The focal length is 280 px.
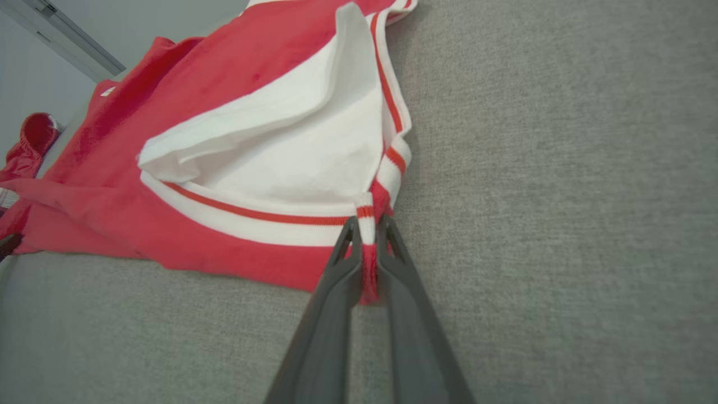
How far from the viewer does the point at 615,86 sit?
0.10 metres

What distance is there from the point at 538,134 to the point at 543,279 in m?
0.06

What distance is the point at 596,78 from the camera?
0.356ft

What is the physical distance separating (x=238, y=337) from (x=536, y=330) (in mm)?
116

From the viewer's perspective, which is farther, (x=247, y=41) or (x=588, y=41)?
(x=247, y=41)

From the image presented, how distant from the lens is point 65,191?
207 mm

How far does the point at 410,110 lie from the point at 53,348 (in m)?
0.28

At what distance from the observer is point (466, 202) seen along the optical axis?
0.11 meters

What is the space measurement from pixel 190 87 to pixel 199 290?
0.561ft

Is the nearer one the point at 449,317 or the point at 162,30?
the point at 449,317

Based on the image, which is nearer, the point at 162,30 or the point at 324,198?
the point at 324,198

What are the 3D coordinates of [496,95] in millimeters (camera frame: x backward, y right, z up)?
(-122, 61, 47)

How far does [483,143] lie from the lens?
114 mm

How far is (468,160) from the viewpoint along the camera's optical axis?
11.3 centimetres

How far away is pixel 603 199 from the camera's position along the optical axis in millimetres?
90

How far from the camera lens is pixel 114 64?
2.865ft

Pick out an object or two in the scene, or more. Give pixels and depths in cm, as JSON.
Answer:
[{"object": "pale wall", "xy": [129, 23], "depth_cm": 75.6}]

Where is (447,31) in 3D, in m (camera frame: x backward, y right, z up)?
(-0.155, 0.050, 0.095)
